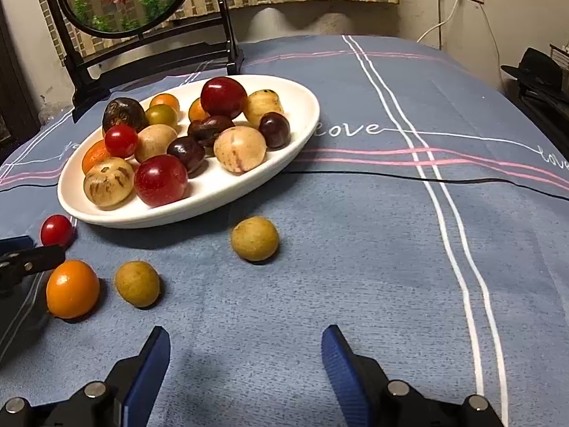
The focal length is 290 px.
Input: Numbering the items starting from the image's right edge, which gets number 1, the small yellow-brown round fruit seen at [255, 239] or the orange fruit seen at [72, 290]?
(a) the orange fruit
(b) the small yellow-brown round fruit
Output: b
Input: To set a cup at the far left of the pair in the image, next to which object should it go, the small yellow-brown round fruit seen at [255, 239] or the orange fruit seen at [72, 290]?
(a) the orange fruit
(b) the small yellow-brown round fruit
Output: a
